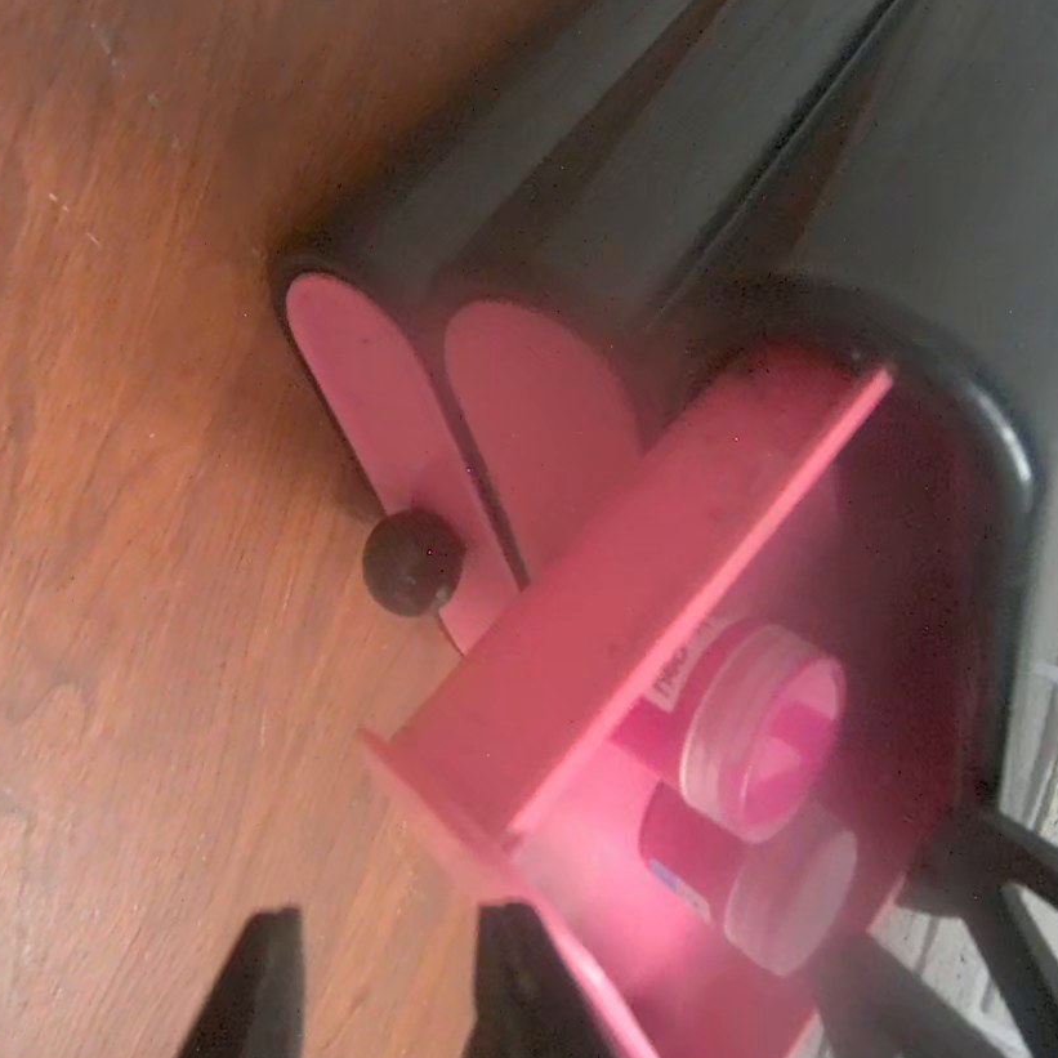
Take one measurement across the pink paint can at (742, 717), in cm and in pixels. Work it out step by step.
Physical size ≈ 3.3 cm
Endpoints: (684, 799), (800, 639)
Size in the image = √((800 - 684)² + (799 - 639)²) = 198 px
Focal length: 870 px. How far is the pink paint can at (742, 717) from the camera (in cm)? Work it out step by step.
Distance = focal length · physical size / size in the image = 870 · 3.3 / 198 = 14.5 cm
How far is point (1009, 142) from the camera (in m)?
0.148
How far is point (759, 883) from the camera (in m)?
0.176
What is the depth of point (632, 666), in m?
0.118
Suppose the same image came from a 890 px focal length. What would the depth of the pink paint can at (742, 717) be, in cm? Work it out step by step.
Distance = focal length · physical size / size in the image = 890 · 3.3 / 198 = 14.8 cm
